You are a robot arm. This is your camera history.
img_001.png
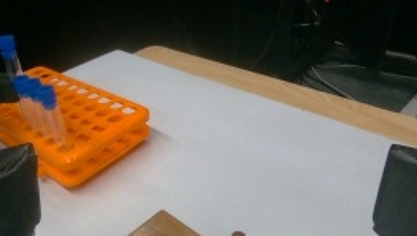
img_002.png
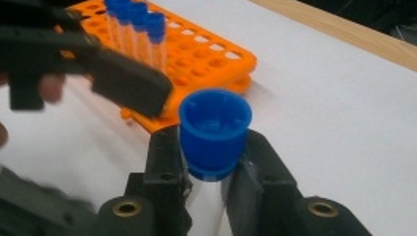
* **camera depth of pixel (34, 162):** 11.6 inches.
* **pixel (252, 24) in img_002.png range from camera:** 19.7 inches.
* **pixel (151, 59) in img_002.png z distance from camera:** 10.9 inches.
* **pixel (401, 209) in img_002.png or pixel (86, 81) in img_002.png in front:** Pixel (401, 209) in img_002.png.
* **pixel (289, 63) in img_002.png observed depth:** 16.7 inches.
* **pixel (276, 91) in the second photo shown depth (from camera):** 15.1 inches.
